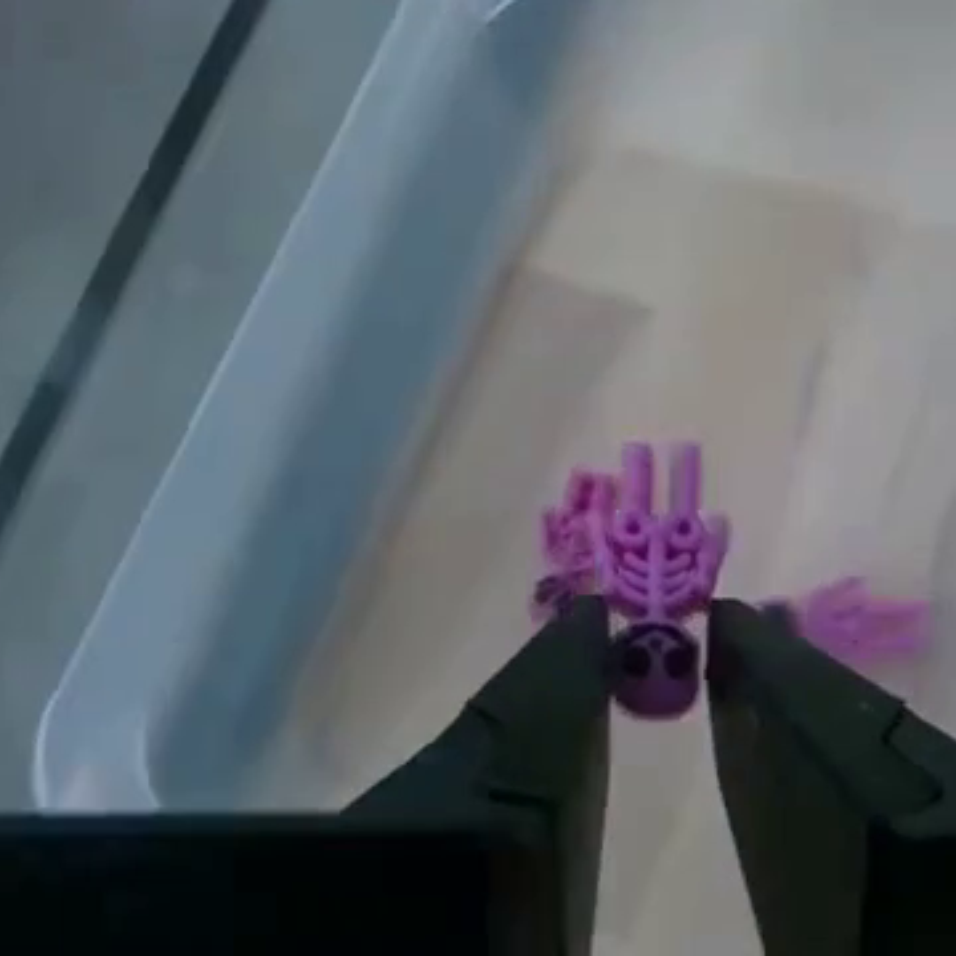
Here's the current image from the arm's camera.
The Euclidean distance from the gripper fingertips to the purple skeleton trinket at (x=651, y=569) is 0.01 m.
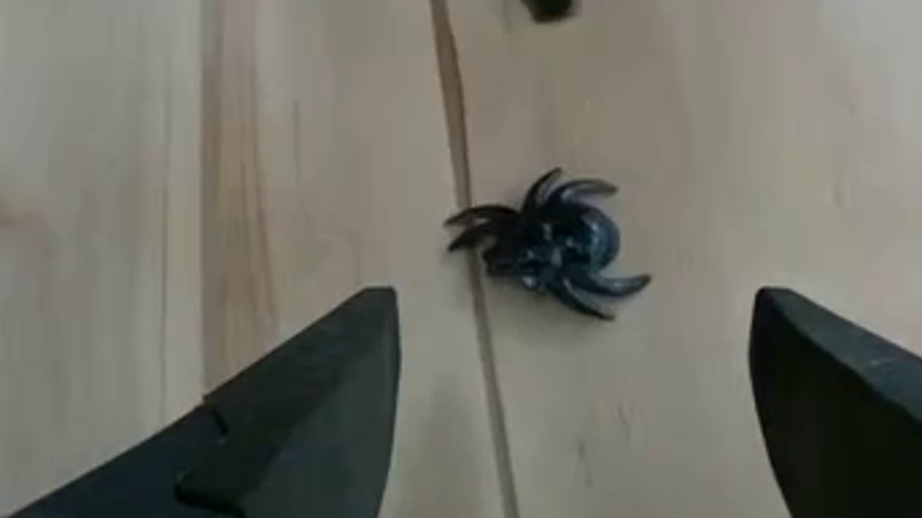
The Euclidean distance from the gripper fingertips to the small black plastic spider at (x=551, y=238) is 0.04 m.
